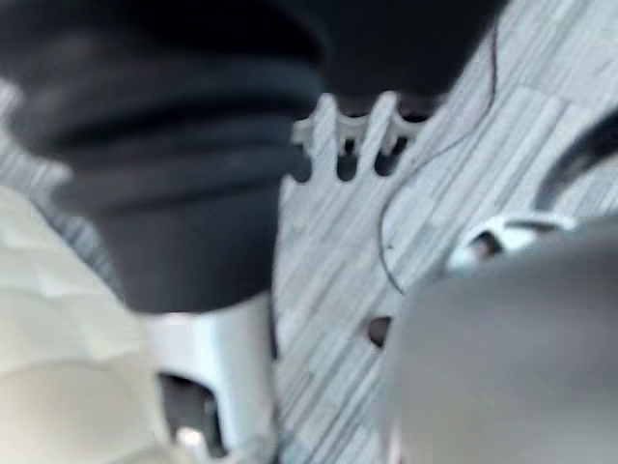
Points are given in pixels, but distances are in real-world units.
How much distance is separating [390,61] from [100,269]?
1008mm

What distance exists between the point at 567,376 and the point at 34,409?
1.763 feet

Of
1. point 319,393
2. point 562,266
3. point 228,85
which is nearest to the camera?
point 228,85

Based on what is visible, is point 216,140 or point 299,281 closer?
point 216,140

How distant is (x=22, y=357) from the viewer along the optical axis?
42.3 centimetres

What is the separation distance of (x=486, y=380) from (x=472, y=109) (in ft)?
2.29

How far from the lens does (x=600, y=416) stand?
0.250 ft

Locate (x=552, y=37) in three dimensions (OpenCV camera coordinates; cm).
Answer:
(52.6, -42.8, 58.9)

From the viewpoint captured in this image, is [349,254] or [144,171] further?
[349,254]

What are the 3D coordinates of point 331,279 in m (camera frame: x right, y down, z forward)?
(0.065, 0.080, 0.616)

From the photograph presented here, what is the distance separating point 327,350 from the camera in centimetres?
57.7

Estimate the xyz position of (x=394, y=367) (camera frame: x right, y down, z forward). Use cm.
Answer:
(3.2, 4.2, 9.8)

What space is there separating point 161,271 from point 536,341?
0.367 feet

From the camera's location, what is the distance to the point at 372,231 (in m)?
0.61

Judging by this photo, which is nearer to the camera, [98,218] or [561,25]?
[98,218]

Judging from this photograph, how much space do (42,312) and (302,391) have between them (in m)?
0.52

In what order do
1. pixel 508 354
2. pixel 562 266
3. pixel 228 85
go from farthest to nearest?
pixel 562 266
pixel 508 354
pixel 228 85

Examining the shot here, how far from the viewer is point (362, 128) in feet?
0.40

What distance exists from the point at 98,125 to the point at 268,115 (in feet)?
0.08

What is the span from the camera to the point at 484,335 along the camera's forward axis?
77mm

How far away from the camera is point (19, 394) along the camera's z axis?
37.2cm

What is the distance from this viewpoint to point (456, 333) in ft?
0.27

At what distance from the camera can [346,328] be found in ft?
1.90
